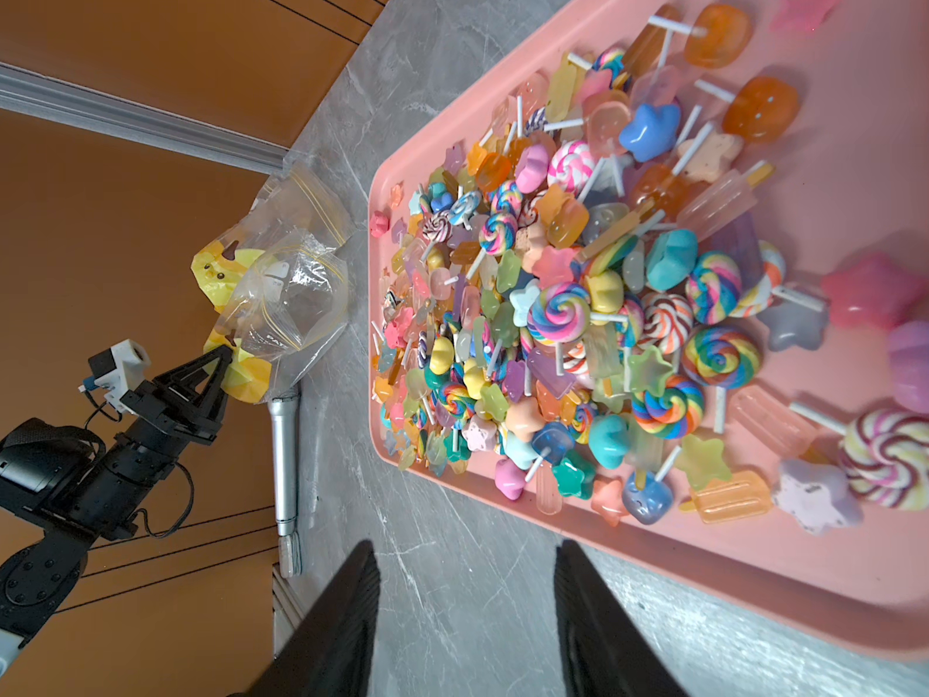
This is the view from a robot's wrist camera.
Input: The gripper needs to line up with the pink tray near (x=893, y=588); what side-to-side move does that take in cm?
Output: 13.6 centimeters right
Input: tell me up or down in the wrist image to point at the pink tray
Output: Down
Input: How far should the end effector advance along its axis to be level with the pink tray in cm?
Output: About 1.8 centimeters
